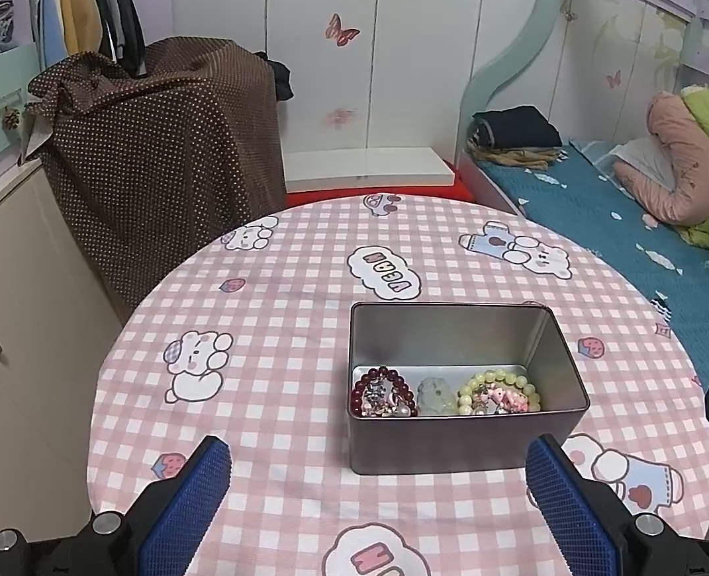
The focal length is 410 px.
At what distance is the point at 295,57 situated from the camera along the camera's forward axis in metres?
1.373

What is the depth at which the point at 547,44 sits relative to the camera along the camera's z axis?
1367mm

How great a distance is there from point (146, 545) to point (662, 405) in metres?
0.383

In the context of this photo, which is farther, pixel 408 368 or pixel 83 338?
pixel 83 338

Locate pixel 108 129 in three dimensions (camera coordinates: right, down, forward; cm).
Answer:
(-54.8, -36.5, 74.5)

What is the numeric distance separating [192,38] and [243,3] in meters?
0.273

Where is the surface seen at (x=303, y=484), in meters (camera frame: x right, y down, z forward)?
(-0.035, 0.127, 0.244)

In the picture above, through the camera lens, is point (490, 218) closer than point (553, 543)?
No

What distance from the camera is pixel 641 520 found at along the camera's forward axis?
0.187ft

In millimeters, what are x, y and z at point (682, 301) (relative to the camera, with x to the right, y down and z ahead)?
(863, 12, 832)

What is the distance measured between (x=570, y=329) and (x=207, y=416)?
331 millimetres

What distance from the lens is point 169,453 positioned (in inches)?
10.17

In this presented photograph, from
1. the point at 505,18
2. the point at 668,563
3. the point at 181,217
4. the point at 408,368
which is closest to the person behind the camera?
the point at 668,563

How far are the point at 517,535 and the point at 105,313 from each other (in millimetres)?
1167

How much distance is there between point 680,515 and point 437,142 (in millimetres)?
1656

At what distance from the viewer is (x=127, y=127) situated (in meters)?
0.751

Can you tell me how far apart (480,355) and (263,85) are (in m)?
1.010

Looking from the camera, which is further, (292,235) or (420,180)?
(420,180)

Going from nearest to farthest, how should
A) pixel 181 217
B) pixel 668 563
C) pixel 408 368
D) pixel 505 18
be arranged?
pixel 668 563 → pixel 408 368 → pixel 181 217 → pixel 505 18

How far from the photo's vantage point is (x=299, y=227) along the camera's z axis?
496 millimetres

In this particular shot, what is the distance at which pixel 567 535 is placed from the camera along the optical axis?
7.2 centimetres

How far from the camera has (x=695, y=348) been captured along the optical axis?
70.2 centimetres

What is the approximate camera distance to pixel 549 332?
0.886 feet
